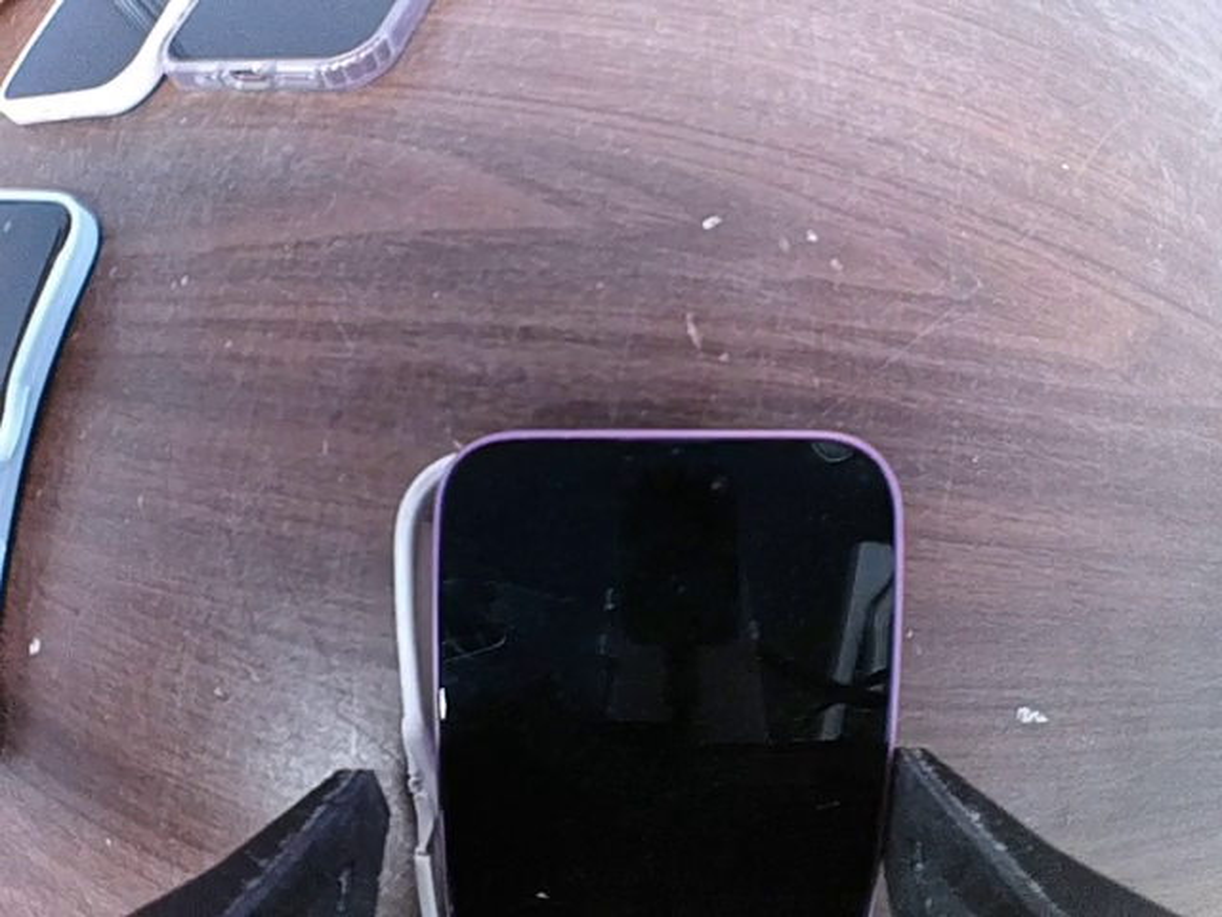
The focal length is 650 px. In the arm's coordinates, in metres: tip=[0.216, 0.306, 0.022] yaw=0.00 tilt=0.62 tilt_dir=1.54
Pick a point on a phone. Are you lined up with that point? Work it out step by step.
Phone: at (231, 42)
Spot straight below the gripper: (631, 801)
Offset right in the image ≈ -0.100 m
Offset up in the image ≈ 0.166 m
Image right, in the arm's axes = (cos(yaw), sin(yaw)) = (cos(0.00), sin(0.00)) = (1.000, 0.000)
Image up, in the arm's axes = (-sin(yaw), cos(yaw)) = (0.000, 1.000)
Move = offset right × image right + offset up × image up = -0.100 × (1.000, 0.000) + 0.166 × (0.000, 1.000) = (-0.100, 0.166) m
Goal = tip + move = (0.216, 0.306) + (-0.100, 0.166) = (0.116, 0.472) m
Length of the move = √((-0.100)² + 0.166²) = 0.194 m
Lined up (within 0.02 m)? 0.194 ≥ 0.02, so no
